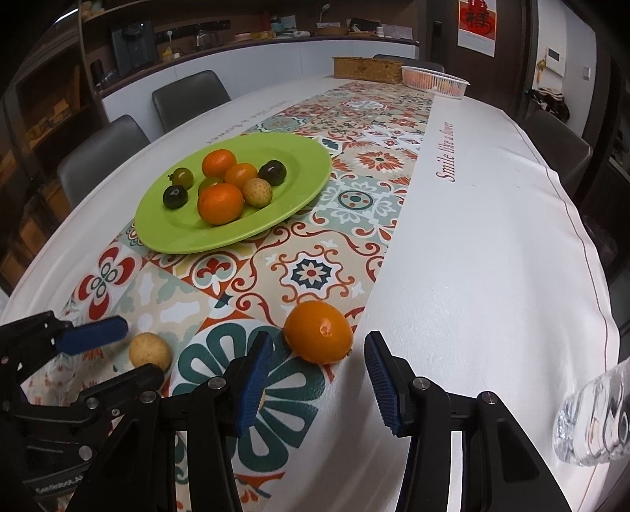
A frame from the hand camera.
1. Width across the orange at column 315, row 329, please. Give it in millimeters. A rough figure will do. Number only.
36
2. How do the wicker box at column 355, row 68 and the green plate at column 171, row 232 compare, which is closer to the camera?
green plate
